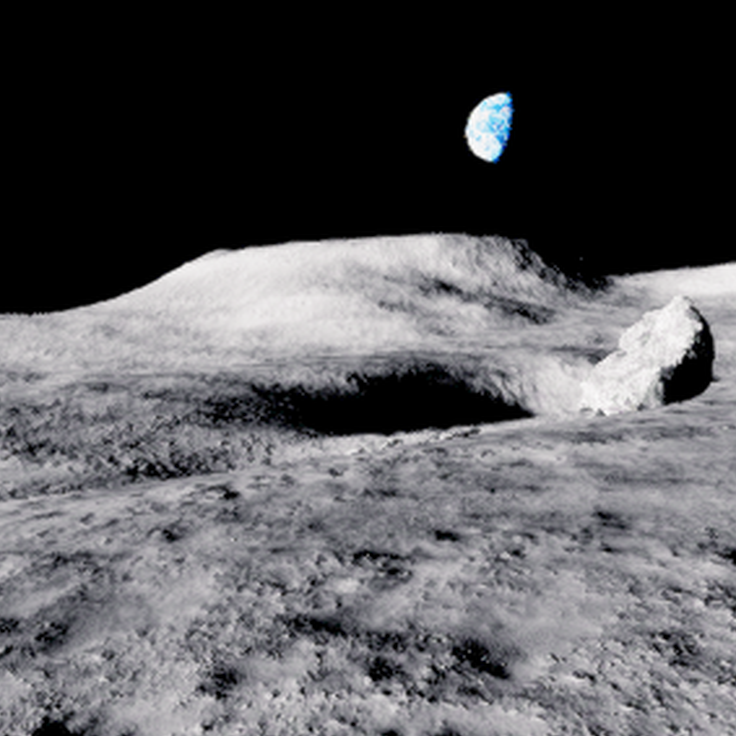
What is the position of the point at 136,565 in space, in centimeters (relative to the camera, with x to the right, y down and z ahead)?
(-257, 219, 1129)

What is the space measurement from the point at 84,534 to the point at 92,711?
7592 millimetres

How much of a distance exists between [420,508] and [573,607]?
552 centimetres

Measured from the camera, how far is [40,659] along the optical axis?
27.2 feet

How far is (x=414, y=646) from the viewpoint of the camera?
716 cm

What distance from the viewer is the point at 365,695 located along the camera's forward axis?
6400mm

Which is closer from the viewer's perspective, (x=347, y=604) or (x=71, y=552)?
(x=347, y=604)

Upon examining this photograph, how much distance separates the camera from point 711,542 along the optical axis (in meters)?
8.82

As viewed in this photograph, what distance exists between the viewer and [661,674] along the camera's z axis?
584 cm

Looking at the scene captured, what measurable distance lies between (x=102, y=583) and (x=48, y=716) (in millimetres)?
3721

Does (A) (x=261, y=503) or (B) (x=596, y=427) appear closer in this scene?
(A) (x=261, y=503)

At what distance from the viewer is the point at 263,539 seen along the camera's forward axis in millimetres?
11879

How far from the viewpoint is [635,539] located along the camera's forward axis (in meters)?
9.33

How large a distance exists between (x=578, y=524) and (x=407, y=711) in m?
4.98

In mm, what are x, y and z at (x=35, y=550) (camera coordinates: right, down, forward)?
(-4334, 2284, 13221)

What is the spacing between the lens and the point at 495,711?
5788 mm

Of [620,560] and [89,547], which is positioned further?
[89,547]

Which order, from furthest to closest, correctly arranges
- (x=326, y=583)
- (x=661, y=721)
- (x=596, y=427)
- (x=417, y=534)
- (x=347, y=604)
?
(x=596, y=427) > (x=417, y=534) > (x=326, y=583) > (x=347, y=604) > (x=661, y=721)

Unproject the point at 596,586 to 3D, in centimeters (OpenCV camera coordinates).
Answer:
(215, 194, 788)

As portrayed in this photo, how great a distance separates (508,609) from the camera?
763cm

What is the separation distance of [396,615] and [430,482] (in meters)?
7.42

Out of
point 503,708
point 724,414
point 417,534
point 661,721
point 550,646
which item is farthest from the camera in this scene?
point 724,414

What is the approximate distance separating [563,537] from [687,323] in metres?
34.8
